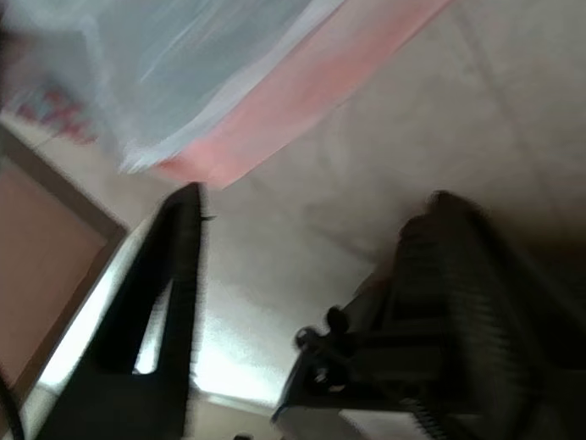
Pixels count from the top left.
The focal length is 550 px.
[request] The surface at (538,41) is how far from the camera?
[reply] about 432 mm
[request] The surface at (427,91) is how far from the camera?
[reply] about 494 mm
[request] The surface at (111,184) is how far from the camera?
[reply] about 781 mm
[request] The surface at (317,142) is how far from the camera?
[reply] about 570 mm
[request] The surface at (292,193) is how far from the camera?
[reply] about 642 mm
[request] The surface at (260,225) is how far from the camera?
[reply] about 719 mm
